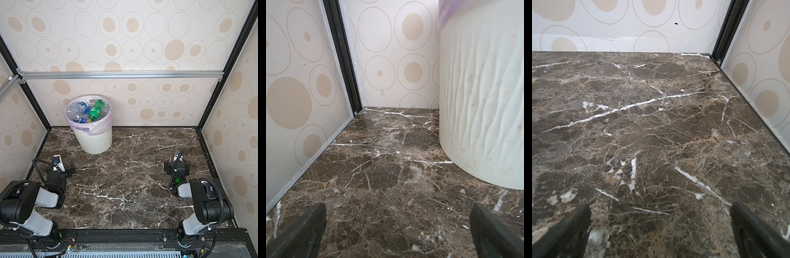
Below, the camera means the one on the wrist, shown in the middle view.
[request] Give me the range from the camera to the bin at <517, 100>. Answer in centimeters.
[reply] approximately 15.2 centimetres
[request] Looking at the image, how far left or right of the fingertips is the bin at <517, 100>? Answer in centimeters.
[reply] 12.8 centimetres to the right
